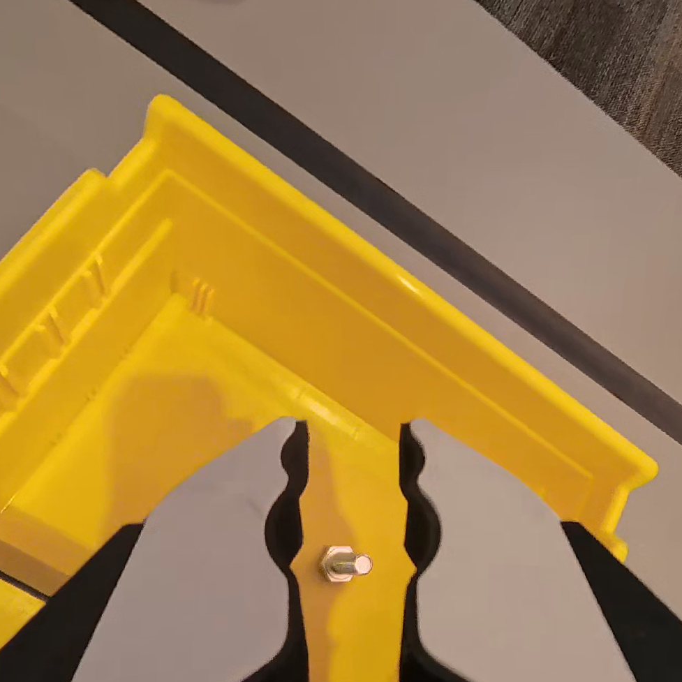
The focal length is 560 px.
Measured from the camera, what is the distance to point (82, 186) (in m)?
0.17

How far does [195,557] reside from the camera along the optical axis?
83mm

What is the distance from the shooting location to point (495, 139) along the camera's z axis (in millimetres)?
376

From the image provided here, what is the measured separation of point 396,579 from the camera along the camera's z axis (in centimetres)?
25.7

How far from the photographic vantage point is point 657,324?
368mm

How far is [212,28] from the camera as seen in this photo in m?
0.34

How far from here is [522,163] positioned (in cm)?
37.7

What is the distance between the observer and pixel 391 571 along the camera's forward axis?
258mm
